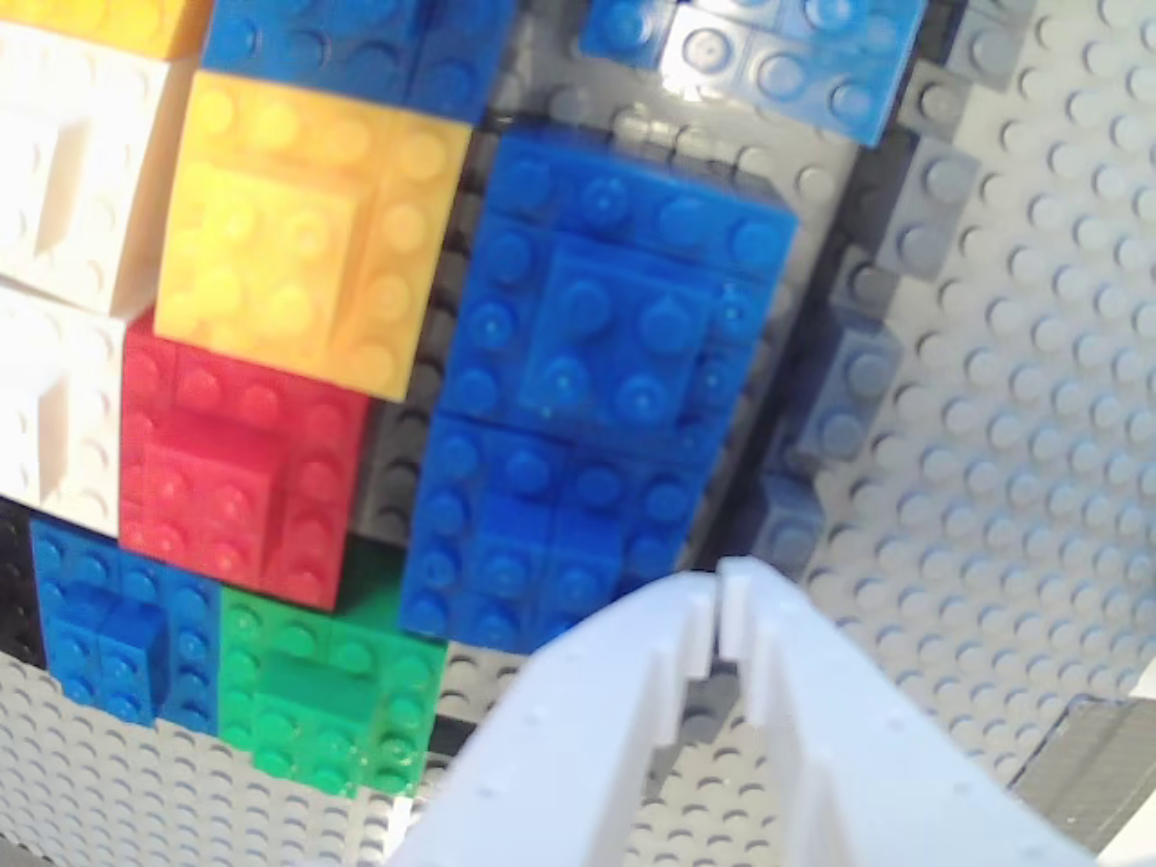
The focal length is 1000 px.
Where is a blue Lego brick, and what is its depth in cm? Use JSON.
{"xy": [555, 179], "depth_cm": 9.7}
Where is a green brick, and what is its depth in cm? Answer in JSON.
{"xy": [327, 694], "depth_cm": 11.6}
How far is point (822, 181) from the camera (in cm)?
11.9
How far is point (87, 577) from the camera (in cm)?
11.2
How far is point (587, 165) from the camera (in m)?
0.096
